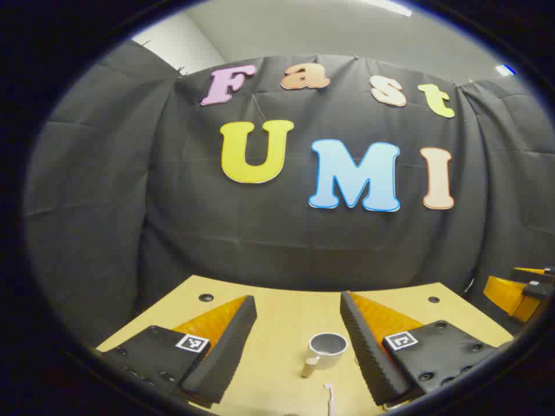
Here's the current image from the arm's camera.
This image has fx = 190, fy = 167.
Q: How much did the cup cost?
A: The photo doesn't show the cup's price, so I can't tell.
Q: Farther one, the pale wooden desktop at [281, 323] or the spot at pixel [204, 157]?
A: spot at pixel [204, 157]
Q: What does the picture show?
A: A gripper's two black and orange fingers reach over a pale wooden table with a white cup on it, in front of a black curtain with colourful letters.
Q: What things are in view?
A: Cup, table, gripper fingers, black curtain, colourful letters.
